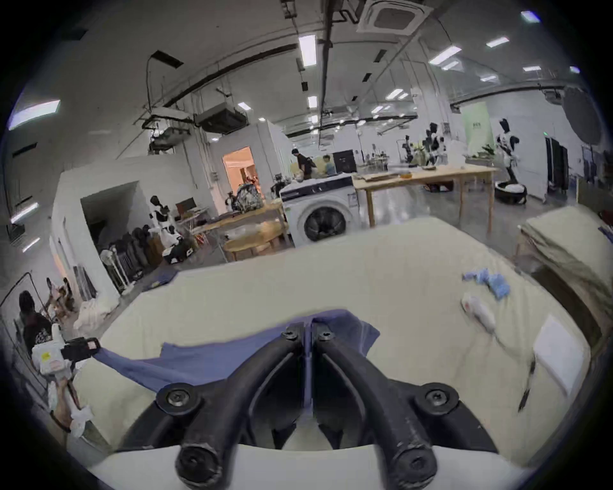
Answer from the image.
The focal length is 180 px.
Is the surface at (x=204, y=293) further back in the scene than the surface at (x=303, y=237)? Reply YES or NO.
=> NO.
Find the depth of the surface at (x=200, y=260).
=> 309 cm.
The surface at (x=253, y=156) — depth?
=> 572 cm.
